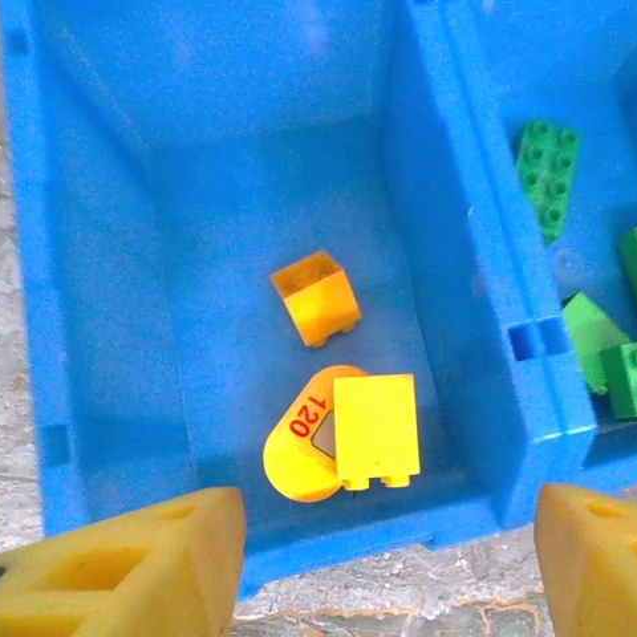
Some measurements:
Question: I need to line up with the yellow brick at (374, 429). How far sideways?
Answer: Left by 5 millimeters

Question: how far forward must the claw go to be level with the yellow brick at (374, 429)
[1] 93 millimeters
[2] 62 millimeters
Answer: [1]

Question: How much further along its pointing direction must the tool tip go to reach the level of the orange brick at (313, 296)?
[1] 156 millimeters
[2] 328 millimeters
Answer: [1]

Question: Gripper needs to go left or right to reach the orange brick at (313, 296)?
[1] right
[2] left
Answer: [2]

